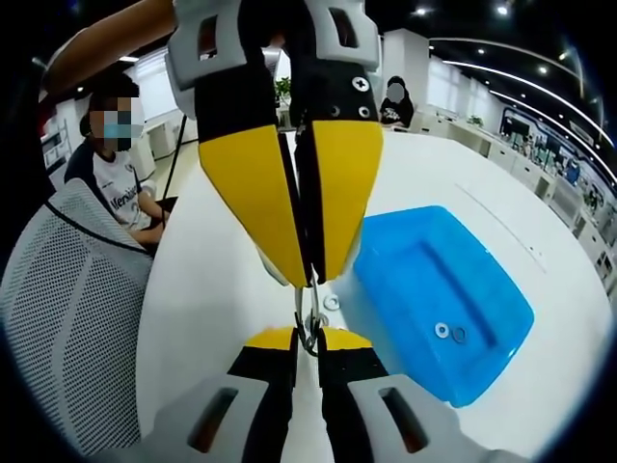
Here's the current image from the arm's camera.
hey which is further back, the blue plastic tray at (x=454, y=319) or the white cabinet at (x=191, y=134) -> The farther one is the white cabinet.
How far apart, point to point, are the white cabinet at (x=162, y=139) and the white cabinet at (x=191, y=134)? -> About 73.3 centimetres.
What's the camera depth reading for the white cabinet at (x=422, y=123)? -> It's roughly 307.2 centimetres from the lens.
